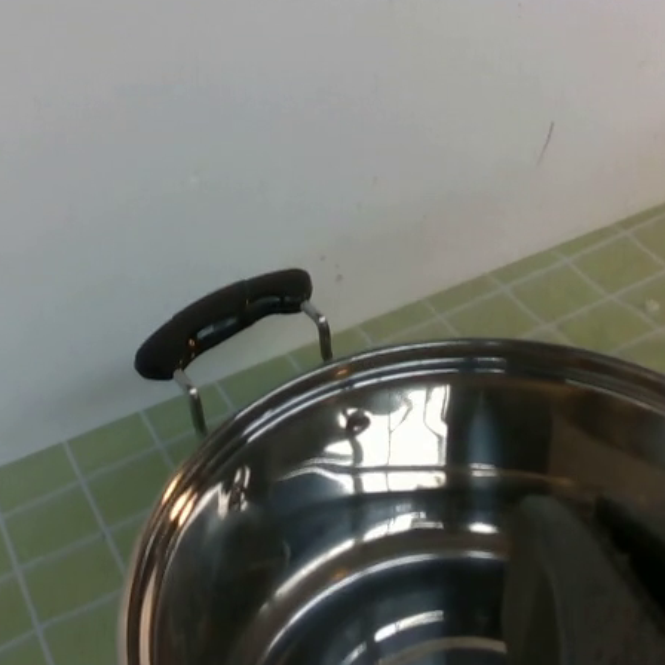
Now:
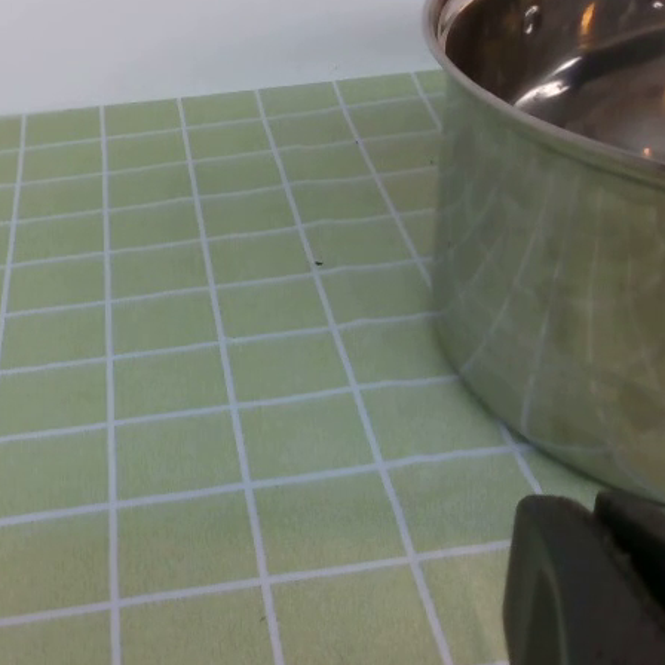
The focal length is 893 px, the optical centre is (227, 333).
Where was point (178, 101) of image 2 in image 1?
out of view
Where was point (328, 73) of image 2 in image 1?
[55, 434]
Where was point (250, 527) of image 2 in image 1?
out of view
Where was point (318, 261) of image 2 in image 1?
out of view
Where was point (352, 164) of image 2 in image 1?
[100, 574]
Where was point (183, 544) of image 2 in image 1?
out of view
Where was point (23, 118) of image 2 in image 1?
out of view
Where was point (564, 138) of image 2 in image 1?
out of view
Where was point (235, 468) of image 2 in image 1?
out of view
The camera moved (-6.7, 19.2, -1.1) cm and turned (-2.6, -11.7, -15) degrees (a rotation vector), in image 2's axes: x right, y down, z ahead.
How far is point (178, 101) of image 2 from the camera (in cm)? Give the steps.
Match in image 1: out of view, so can't triangulate
Depth: about 57.8 cm
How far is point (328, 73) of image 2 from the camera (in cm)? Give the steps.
Match in image 1: (55, 434)
Lens distortion: small
Corrected for the turn = (55, 434) rotated by (2.6, 11.7, 15) degrees = (223, 369)
Shift in y = 369 - 73 = 296 px
Pixels from centre = 369 - 333 = 36 px
Depth = (focal length * move down - pixels from centre * move ahead) / shift = (893 * 19.2 - 36 * (-1.1)) / 296 = (17145.6 - (-39.6)) / 296 = 17185.2 / 296 = 58.1 cm
